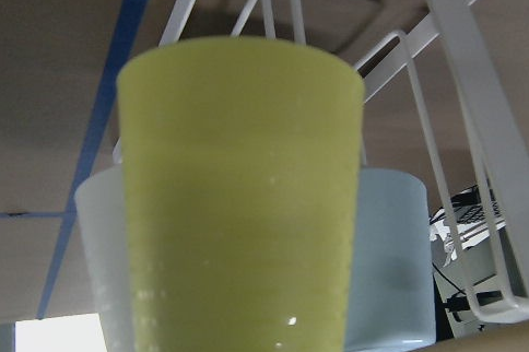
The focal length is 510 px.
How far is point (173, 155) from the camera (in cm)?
12.3
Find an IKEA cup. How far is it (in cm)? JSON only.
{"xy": [242, 131], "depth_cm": 12.1}
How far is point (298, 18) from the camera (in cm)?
17.7
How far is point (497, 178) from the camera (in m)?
0.145
